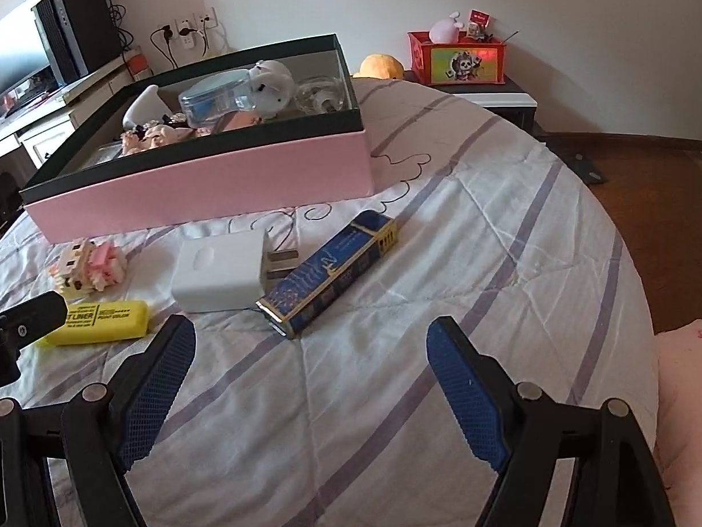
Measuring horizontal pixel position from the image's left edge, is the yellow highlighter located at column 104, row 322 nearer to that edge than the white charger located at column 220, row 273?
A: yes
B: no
A
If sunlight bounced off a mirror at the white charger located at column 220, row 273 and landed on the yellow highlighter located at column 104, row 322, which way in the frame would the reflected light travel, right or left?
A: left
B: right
A
